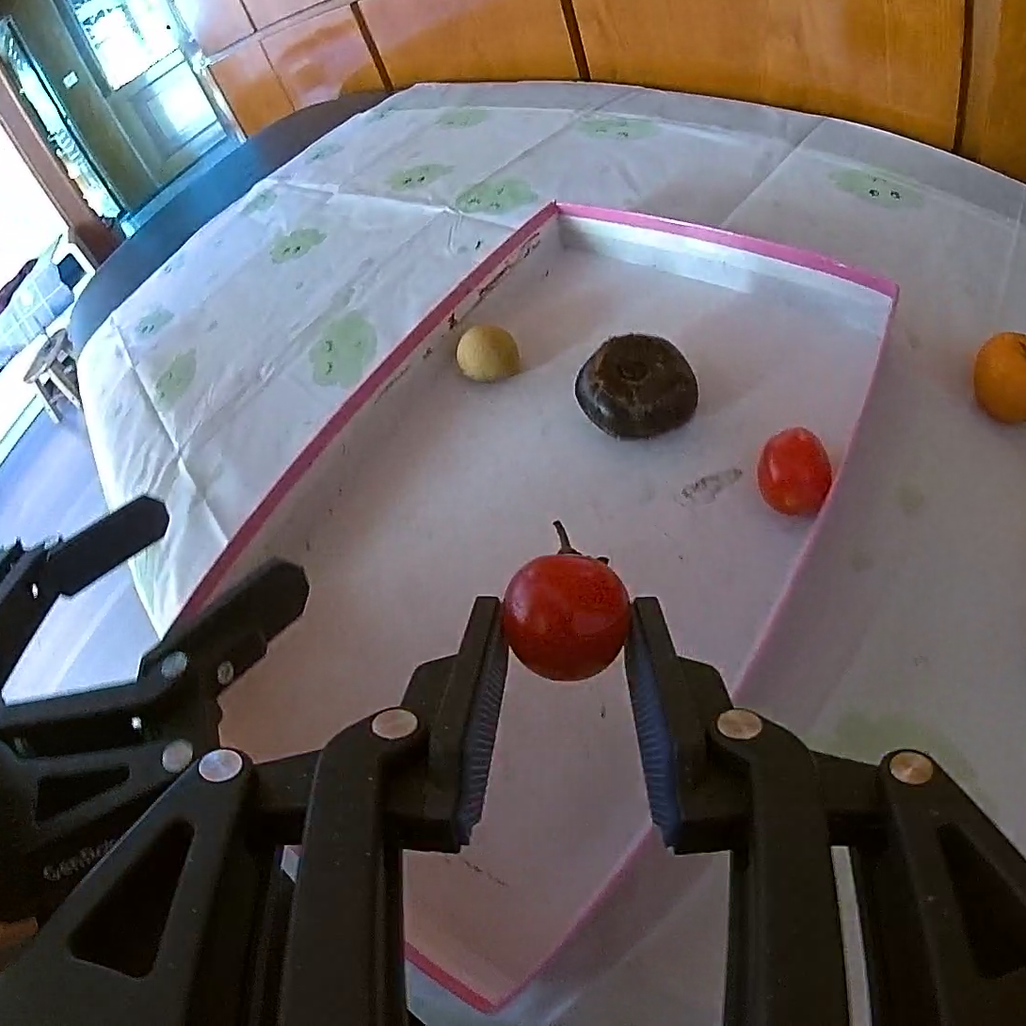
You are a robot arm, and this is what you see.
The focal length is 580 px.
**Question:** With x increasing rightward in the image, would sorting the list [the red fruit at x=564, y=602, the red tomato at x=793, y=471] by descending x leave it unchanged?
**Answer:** no

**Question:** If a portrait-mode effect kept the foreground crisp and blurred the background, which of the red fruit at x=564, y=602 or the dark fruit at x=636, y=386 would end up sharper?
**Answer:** the red fruit

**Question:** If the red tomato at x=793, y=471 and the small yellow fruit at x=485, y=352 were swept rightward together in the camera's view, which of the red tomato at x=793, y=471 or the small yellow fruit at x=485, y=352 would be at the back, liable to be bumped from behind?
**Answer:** the small yellow fruit

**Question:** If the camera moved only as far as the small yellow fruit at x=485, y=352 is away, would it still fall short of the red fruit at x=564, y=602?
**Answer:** no

